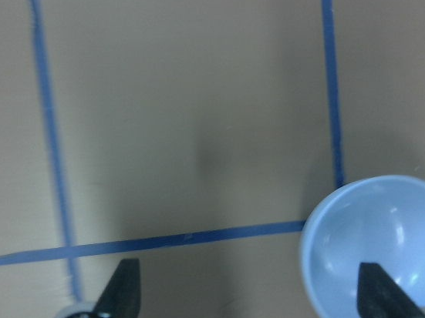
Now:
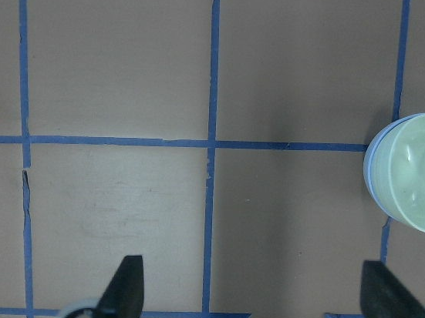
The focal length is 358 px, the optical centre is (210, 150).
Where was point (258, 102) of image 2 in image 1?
[134, 181]
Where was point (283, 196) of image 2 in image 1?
[192, 313]
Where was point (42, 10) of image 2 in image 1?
out of view
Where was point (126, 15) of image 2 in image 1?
out of view
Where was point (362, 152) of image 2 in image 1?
[298, 233]
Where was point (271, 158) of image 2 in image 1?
[165, 260]
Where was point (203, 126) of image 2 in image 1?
[53, 228]
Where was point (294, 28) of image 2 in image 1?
[171, 67]
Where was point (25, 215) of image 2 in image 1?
out of view
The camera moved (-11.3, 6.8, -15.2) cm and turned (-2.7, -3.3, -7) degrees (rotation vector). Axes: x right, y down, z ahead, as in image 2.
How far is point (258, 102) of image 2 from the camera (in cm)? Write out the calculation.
Match in image 1: (134, 181)
Lens distortion: small
With the camera's turn undone = (134, 181) rotated by (2.7, 3.3, 7) degrees = (153, 156)
Parallax in x = 153 - 258 = -105 px
Pixels from centre = 153 - 210 = -57 px
Depth = (focal length * move right - pixels from centre * move ahead) / parallax = (358 * (-11.3) - (-57) * (-15.2)) / (-105) = (-4045.4 - 866.4) / (-105) = -4911.8 / (-105) = 46.8 cm
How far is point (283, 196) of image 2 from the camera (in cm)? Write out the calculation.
Match in image 1: (192, 313)
Lens distortion: small
With the camera's turn undone = (192, 313) rotated by (2.7, 3.3, 7) degrees = (194, 291)
Parallax in y = 291 - 196 = 95 px
Pixels from centre = 291 - 150 = 141 px
Depth = (focal length * move down - pixels from centre * move ahead) / parallax = (358 * 6.8 - 141 * (-15.2)) / 95 = (2434.4 - (-2143.2)) / 95 = 4577.6 / 95 = 48.2 cm
